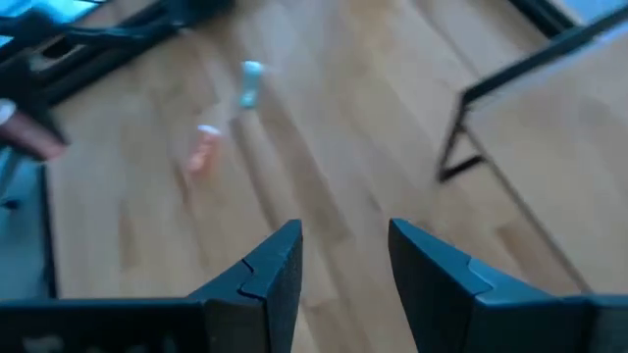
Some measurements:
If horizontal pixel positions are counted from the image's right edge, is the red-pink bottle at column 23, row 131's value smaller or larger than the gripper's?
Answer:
larger
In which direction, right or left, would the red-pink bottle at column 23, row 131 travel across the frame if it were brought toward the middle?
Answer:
right
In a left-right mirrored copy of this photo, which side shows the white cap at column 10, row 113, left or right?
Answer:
right
